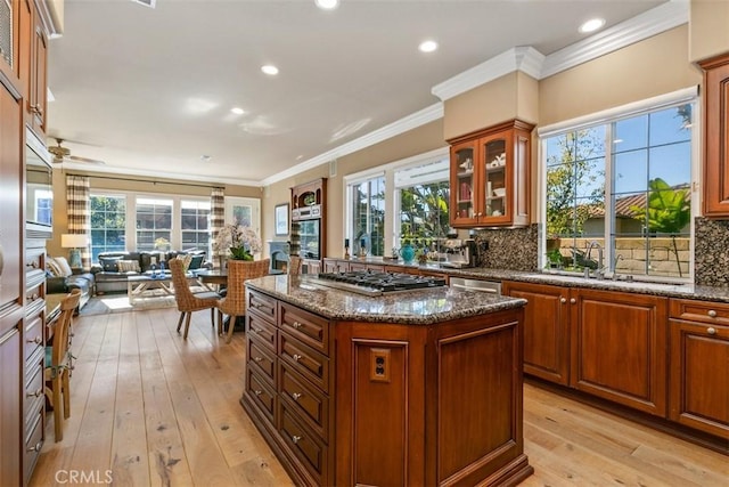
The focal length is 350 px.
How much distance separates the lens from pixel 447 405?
1.49m

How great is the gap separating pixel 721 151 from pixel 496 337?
1.87 meters

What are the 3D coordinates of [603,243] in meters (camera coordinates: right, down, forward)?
(2.00, 0.00, 2.95)

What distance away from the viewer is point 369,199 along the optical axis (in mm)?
5648

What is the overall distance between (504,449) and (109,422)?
7.99ft

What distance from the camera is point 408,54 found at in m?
3.06

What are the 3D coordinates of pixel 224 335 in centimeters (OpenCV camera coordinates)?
(-172, 114, 434)

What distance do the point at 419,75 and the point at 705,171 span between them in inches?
92.9

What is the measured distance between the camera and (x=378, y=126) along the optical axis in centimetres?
498

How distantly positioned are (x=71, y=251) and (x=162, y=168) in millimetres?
2438

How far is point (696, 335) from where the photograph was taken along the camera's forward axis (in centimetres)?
201

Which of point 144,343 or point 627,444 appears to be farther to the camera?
point 144,343

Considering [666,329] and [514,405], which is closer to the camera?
[514,405]

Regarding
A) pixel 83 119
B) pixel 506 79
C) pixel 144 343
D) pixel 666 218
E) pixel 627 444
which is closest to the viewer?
pixel 627 444

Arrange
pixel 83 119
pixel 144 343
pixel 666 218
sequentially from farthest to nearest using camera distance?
pixel 83 119
pixel 144 343
pixel 666 218

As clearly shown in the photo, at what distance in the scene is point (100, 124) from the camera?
16.2ft

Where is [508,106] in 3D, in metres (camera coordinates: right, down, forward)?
(1.30, -1.23, 3.17)

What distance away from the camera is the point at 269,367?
2.12 meters

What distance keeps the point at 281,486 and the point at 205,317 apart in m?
4.10

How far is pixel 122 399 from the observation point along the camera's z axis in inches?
104

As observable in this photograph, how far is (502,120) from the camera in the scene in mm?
3209

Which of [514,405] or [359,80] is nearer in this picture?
[514,405]

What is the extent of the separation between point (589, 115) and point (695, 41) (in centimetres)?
80
